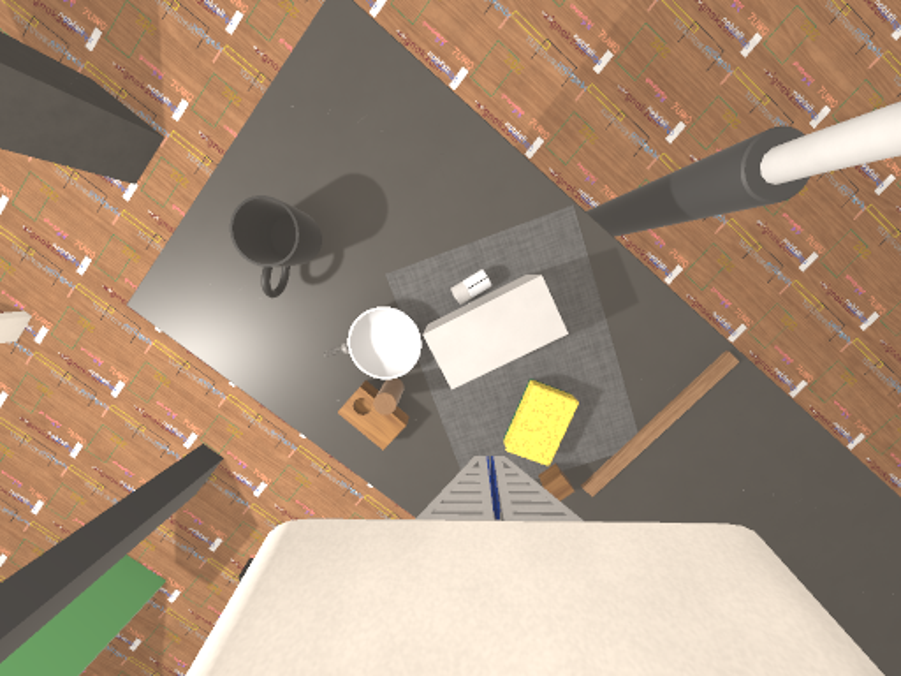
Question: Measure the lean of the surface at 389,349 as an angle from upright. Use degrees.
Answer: 88

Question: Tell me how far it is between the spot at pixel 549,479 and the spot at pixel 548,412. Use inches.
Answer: 4.2

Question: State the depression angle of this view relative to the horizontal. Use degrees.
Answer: 79

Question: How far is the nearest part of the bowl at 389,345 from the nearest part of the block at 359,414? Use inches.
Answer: 0.8

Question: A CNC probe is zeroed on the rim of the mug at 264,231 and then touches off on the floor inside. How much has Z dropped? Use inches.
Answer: 3.2

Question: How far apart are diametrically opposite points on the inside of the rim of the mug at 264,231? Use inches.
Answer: 2.8

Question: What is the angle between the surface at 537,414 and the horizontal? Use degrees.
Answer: 0

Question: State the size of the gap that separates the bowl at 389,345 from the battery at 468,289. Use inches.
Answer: 2.5

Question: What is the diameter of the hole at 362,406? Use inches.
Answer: 1.0

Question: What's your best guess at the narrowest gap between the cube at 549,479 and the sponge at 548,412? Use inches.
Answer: 0.9

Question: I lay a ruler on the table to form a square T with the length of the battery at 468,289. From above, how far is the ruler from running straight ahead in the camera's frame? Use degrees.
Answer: 31

